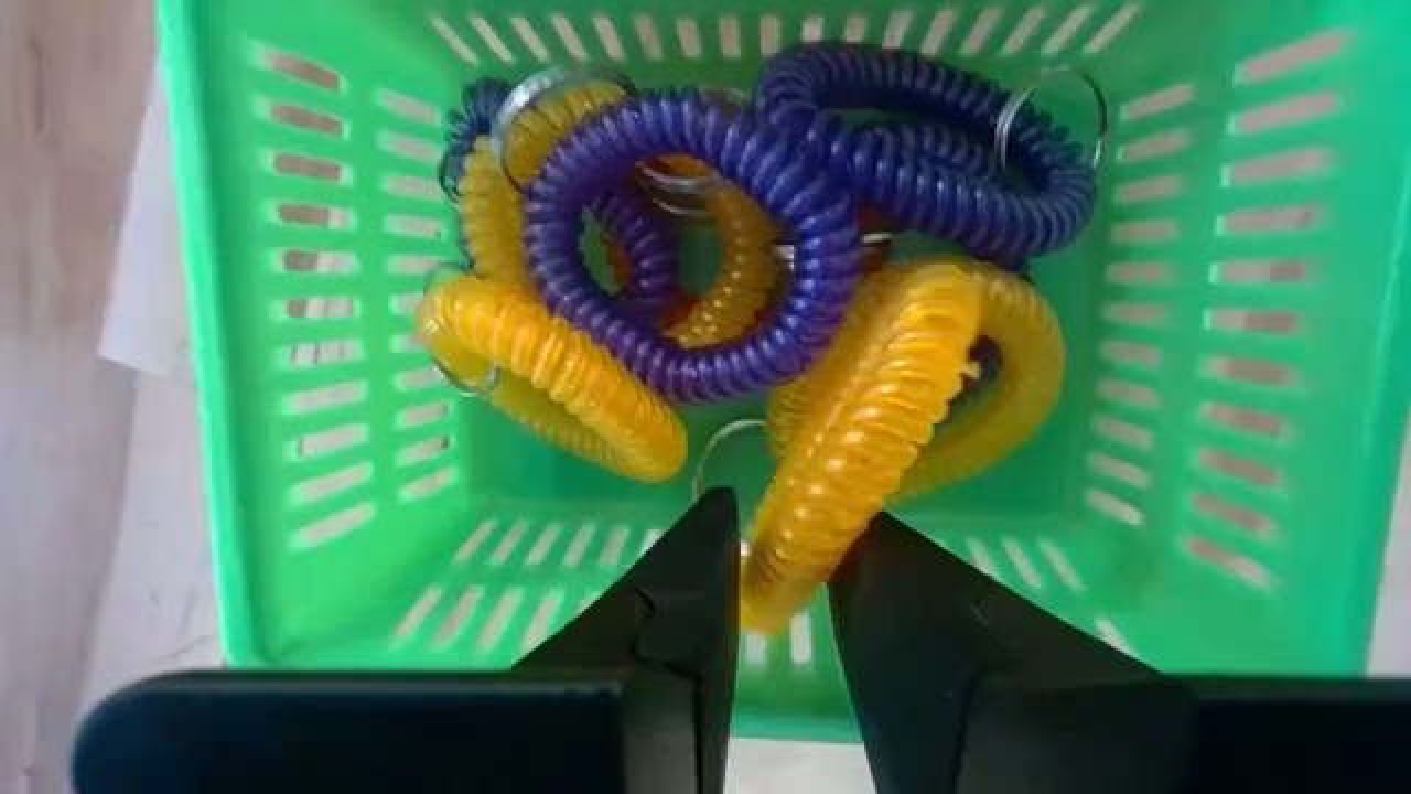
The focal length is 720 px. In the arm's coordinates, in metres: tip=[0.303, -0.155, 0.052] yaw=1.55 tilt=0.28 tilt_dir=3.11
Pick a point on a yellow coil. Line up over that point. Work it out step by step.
Yellow coil: at (869, 442)
Where the gripper would land: (776, 526)
Offset right in the picture ~ 0.010 m
Offset up in the picture ~ 0.015 m
Picture right, in the arm's axes = (cos(yaw), sin(yaw)) = (cos(1.55), sin(1.55)) = (0.021, 1.000)
Picture up, in the arm's axes = (-sin(yaw), cos(yaw)) = (-1.000, 0.021)
Move = offset right * picture right + offset up * picture up = 0.010 * (0.021, 1.000) + 0.015 * (-1.000, 0.021) = (-0.015, 0.010) m
Goal = tip + move = (0.303, -0.155) + (-0.015, 0.010) = (0.288, -0.145) m
Length of the move = sqrt((-0.015)**2 + 0.010**2) = 0.018 m
Already lined up (within 0.02 m)? 0.018 < 0.02, so yes
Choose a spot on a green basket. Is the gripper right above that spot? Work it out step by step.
Green basket: at (1235, 331)
Where the gripper would land: (776, 526)
Offset right in the picture ~ 0.065 m
Offset up in the picture ~ 0.029 m
Picture right, in the arm's axes = (cos(yaw), sin(yaw)) = (cos(1.55), sin(1.55)) = (0.021, 1.000)
Picture up, in the arm's axes = (-sin(yaw), cos(yaw)) = (-1.000, 0.021)
Move = offset right * picture right + offset up * picture up = 0.065 * (0.021, 1.000) + 0.029 * (-1.000, 0.021) = (-0.028, 0.066) m
Goal = tip + move = (0.303, -0.155) + (-0.028, 0.066) = (0.275, -0.089) m
Length of the move = sqrt((-0.028)**2 + 0.066**2) = 0.072 m
Lined up (within 0.02 m)? 0.072 >= 0.02, so no
